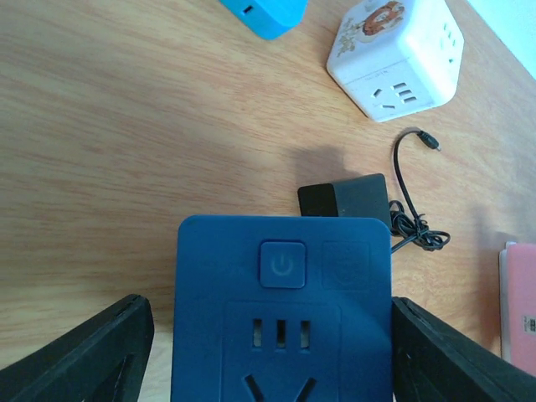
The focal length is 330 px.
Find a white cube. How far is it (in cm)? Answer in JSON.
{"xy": [398, 54], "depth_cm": 17.1}
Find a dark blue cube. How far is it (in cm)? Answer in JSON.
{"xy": [280, 318], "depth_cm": 8.1}
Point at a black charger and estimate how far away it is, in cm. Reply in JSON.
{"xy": [345, 198], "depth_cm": 16.8}
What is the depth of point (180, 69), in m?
0.143
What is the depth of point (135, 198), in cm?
12.7
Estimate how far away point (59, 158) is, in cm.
11.2
